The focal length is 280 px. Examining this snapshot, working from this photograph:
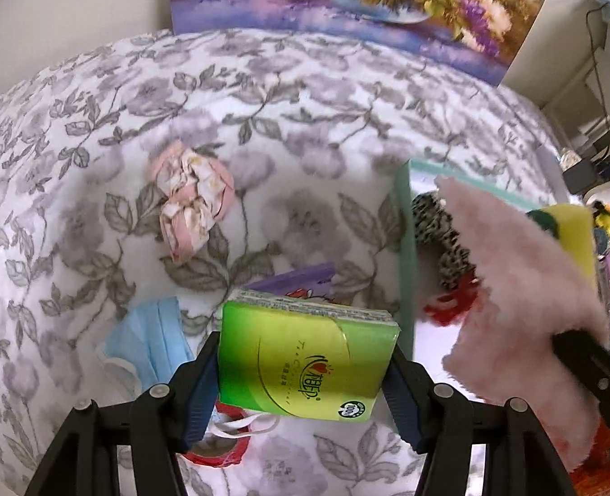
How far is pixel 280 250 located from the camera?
21.6cm

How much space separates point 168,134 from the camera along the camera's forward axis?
22.9 cm

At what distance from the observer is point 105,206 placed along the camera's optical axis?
0.205 m

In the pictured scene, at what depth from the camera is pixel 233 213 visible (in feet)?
0.722

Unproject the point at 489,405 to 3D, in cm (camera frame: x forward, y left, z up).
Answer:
(6.4, -6.1, -5.0)

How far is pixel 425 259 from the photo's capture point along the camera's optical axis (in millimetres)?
228

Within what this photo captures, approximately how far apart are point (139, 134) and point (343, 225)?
0.228 m

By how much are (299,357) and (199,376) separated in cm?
3.5

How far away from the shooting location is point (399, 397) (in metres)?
0.081

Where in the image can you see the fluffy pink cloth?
[520, 299]

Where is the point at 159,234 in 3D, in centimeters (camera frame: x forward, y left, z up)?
(20.5, 12.0, 1.2)

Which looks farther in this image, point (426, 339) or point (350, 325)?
point (426, 339)

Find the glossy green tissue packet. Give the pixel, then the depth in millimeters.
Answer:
(304, 362), 90 millimeters

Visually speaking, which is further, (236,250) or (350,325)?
(236,250)

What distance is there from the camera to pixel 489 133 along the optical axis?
1.045 ft

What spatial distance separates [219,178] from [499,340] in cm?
21.3

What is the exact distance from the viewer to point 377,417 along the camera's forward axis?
7.16 inches

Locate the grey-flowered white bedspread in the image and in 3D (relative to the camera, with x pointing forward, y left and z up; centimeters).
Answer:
(74, 182), at (20.4, 23.4, 7.2)

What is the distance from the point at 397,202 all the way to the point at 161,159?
212 millimetres

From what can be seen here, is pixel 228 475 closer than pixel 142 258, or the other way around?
pixel 228 475
